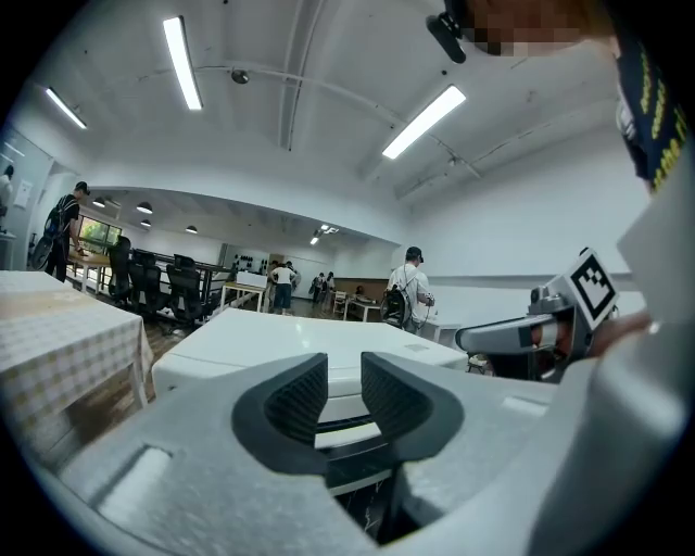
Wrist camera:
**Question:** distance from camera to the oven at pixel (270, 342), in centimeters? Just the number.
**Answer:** 19.8

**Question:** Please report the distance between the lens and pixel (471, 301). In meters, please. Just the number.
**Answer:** 2.125

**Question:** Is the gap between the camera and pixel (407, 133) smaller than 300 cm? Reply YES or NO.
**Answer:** YES.

